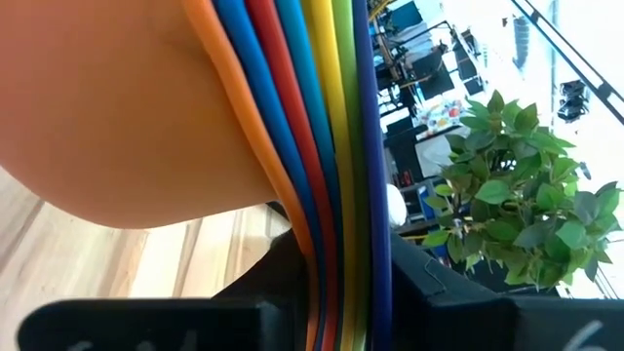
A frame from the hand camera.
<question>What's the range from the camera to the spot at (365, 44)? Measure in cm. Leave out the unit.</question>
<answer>6.1</answer>
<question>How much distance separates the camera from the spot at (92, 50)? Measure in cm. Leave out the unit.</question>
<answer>7.1</answer>
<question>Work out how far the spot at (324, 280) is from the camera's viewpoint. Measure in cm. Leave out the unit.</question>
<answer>7.6</answer>
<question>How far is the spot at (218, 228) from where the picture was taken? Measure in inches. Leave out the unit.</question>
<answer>16.2</answer>
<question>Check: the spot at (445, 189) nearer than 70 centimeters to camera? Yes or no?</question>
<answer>Yes.</answer>
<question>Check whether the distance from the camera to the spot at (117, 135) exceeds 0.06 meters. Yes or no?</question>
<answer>Yes.</answer>
